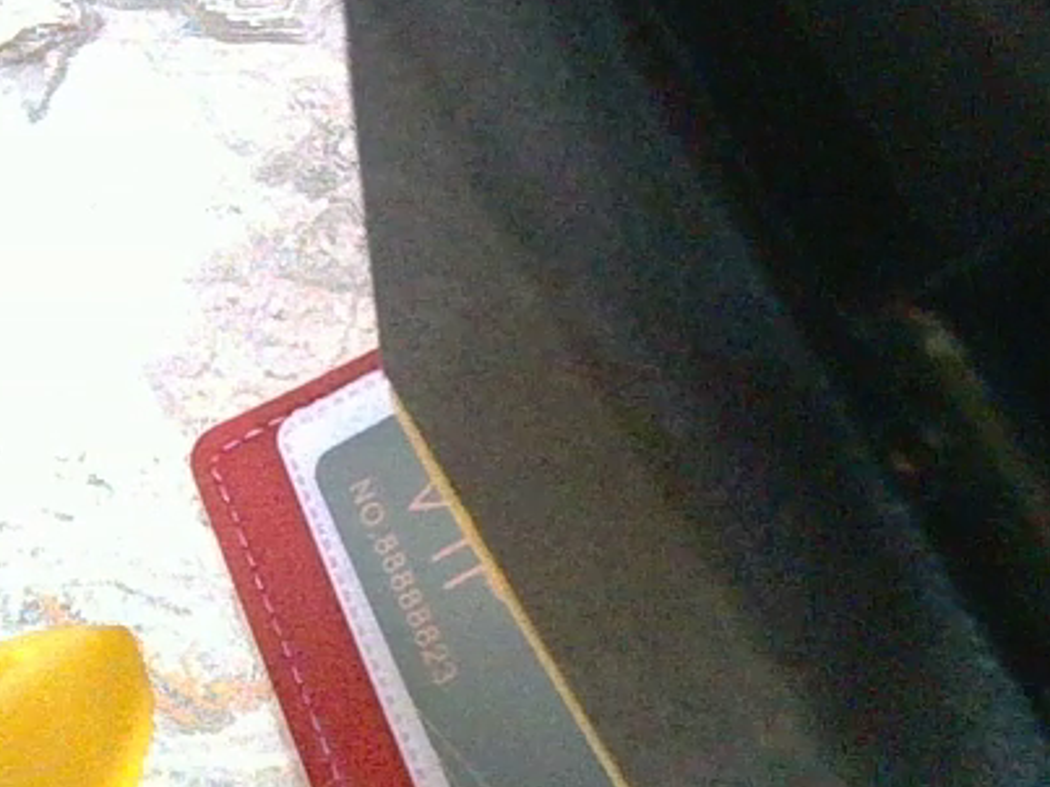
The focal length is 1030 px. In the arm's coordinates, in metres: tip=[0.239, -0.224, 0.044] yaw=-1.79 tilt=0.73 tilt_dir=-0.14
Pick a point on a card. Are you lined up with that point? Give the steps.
Card: pixel (472, 717)
Spot straight below the gripper: (655, 683)
Gap right in the picture ≈ -0.021 m
Gap up in the picture ≈ -0.005 m
Picture right, in the arm's axes = (cos(yaw), sin(yaw)) = (cos(-1.79), sin(-1.79)) = (-0.217, -0.976)
Picture up, in the arm's axes = (-sin(yaw), cos(yaw)) = (0.976, -0.217)
Move = gap right · picture right + gap up · picture up = -0.021 · (-0.217, -0.976) + (-0.005) · (0.976, -0.217) = (0.000, 0.022) m
Target = tip + move = (0.239, -0.224) + (0.000, 0.022) = (0.239, -0.202) m
Length of the move = √(0.000² + 0.022²) = 0.022 m
Lined up (within 0.02 m)? 0.022 ≥ 0.02, so no
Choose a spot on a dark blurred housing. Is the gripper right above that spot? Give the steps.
Dark blurred housing: pixel (889, 321)
Spot straight below the gripper: (655, 683)
Gap right in the picture ≈ 0.013 m
Gap up in the picture ≈ 0.017 m
Picture right, in the arm's axes = (cos(yaw), sin(yaw)) = (cos(-1.79), sin(-1.79)) = (-0.217, -0.976)
Picture up, in the arm's axes = (-sin(yaw), cos(yaw)) = (0.976, -0.217)
Move = gap right · picture right + gap up · picture up = 0.013 · (-0.217, -0.976) + 0.017 · (0.976, -0.217) = (0.014, -0.016) m
Target = tip + move = (0.239, -0.224) + (0.014, -0.016) = (0.253, -0.240) m
Length of the move = √(0.014² + (-0.016)²) = 0.021 m
Lined up (within 0.02 m)? 0.021 ≥ 0.02, so no
